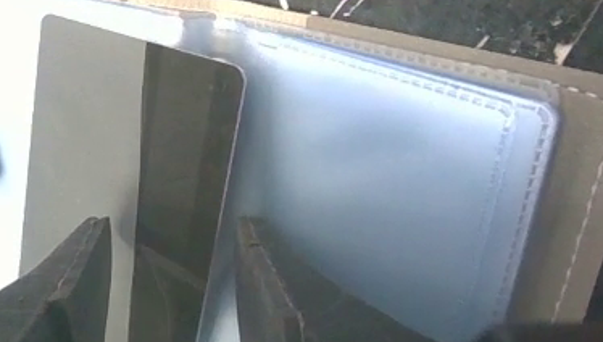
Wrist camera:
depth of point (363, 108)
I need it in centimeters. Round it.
Looks like 13 centimeters.
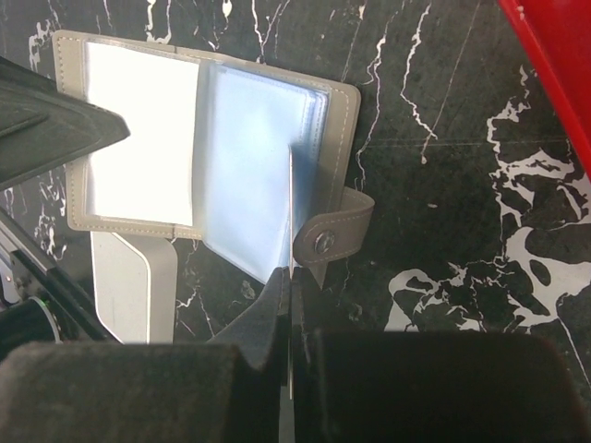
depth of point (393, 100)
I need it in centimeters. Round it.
Looks like 15 centimeters.
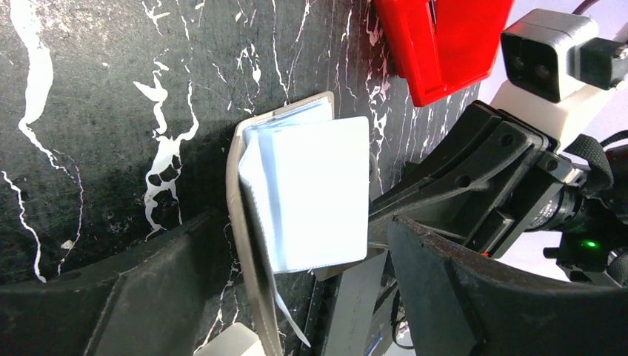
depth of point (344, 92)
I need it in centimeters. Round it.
Looks like 24 centimeters.
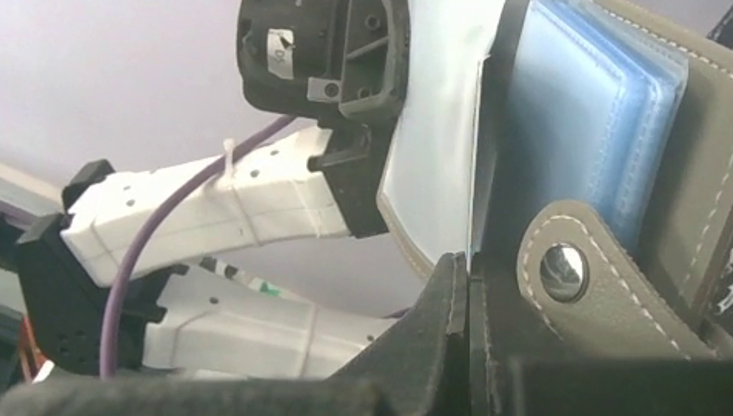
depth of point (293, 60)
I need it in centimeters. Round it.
Looks like 36 centimeters.
